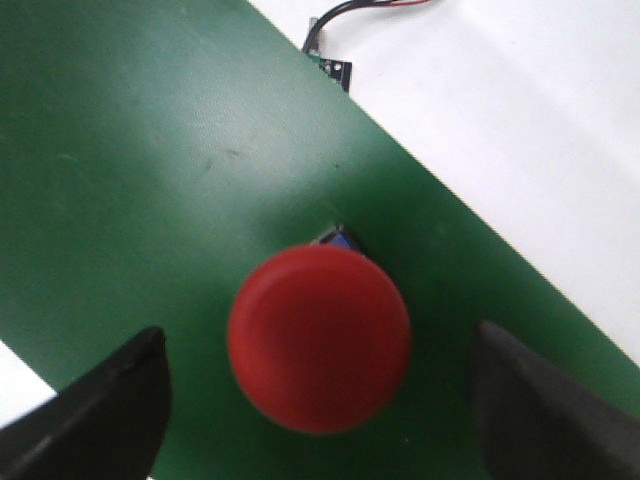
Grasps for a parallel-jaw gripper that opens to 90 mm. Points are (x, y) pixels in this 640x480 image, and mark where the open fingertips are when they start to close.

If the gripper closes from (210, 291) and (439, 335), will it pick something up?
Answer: Yes

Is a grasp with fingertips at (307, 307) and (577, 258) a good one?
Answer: No

